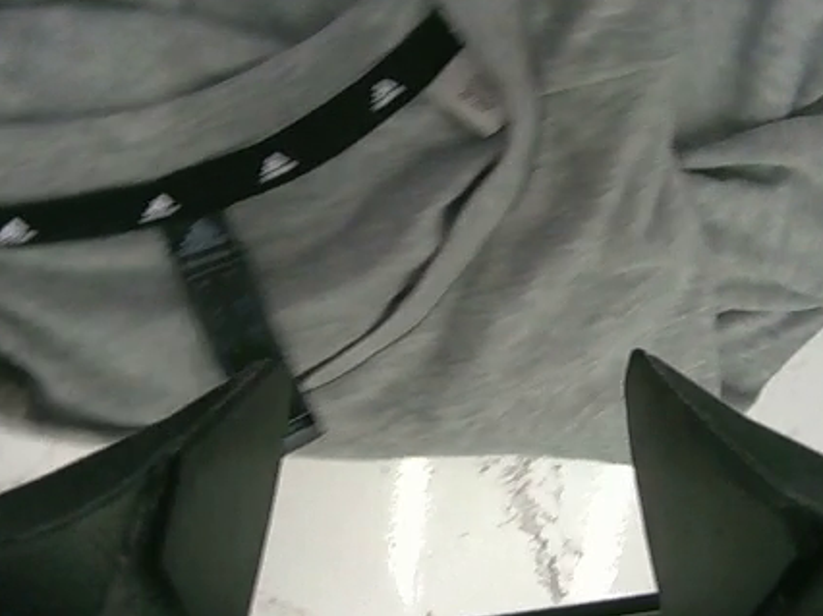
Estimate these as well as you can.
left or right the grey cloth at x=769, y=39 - right
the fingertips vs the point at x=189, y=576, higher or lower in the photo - higher
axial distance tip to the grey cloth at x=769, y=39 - 114 mm
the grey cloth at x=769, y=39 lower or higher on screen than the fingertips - higher
